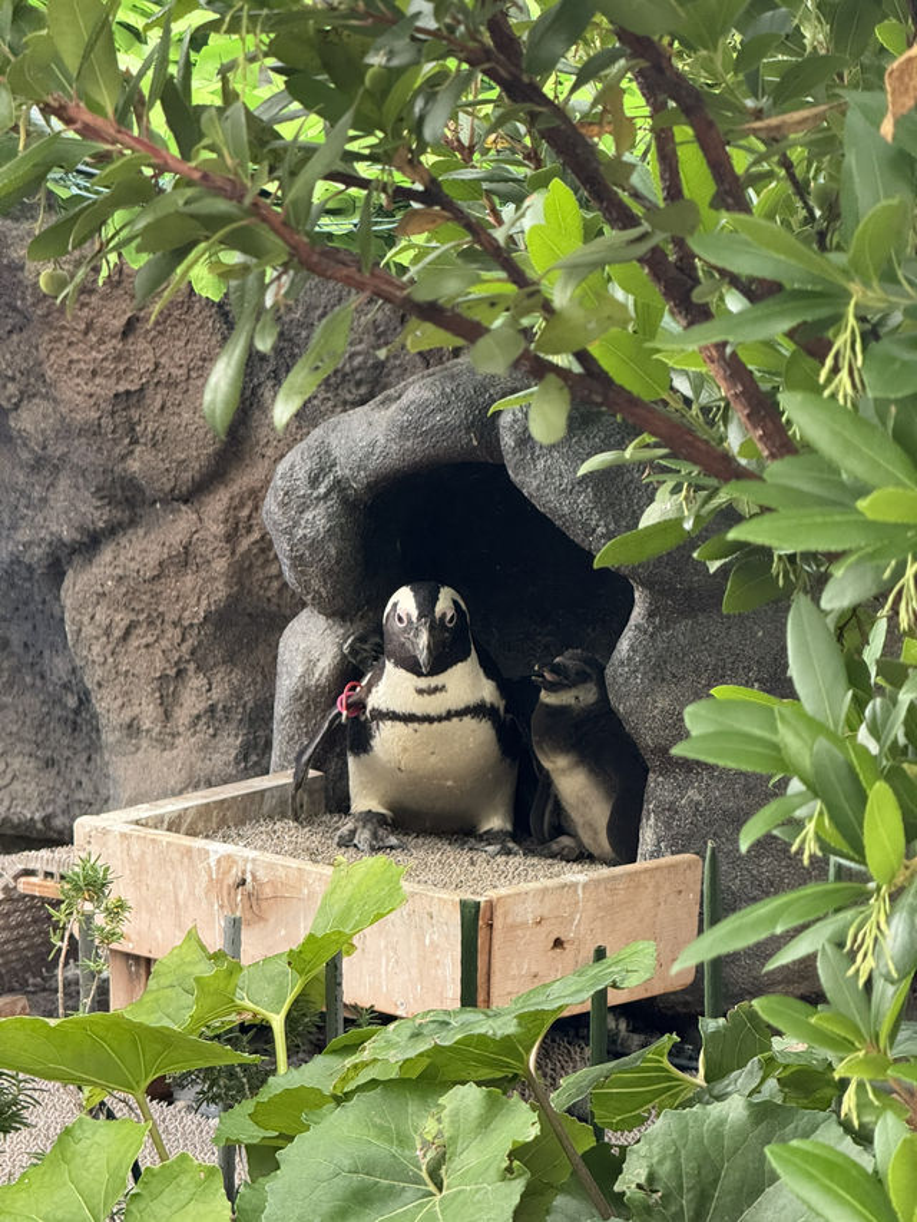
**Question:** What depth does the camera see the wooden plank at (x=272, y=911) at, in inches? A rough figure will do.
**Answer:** 163

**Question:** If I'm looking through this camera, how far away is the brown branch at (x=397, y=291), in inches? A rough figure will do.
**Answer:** 82

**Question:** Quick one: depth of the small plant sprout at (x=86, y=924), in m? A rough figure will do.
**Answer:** 2.93

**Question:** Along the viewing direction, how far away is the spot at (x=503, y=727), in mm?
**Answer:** 4656

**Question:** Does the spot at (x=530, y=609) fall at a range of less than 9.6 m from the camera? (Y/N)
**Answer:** Y

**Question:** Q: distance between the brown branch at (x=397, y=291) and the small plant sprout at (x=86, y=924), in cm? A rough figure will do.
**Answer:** 121

